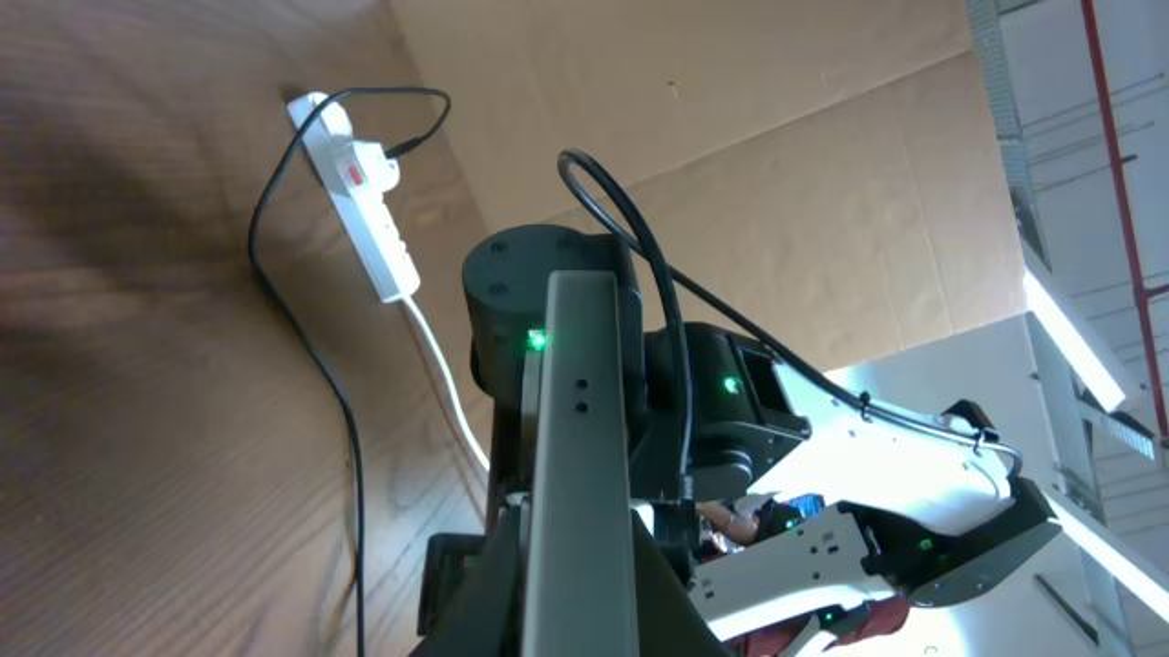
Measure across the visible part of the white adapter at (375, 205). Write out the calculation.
Real size ≈ 19.3 cm
Edge pixels: (327, 108), (418, 290)
Size in pixels = √((418 - 327)² + (290 - 108)²) = 203 px
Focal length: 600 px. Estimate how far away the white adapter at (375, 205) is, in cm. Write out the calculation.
Depth = focal length · real size / size in pixels = 600 · 19.3 / 203 = 57.0 cm
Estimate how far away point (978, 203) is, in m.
0.894
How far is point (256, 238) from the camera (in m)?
0.449
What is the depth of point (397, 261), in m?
0.607
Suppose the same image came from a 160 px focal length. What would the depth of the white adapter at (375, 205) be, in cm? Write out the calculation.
Depth = focal length · real size / size in pixels = 160 · 19.3 / 203 = 15.2 cm
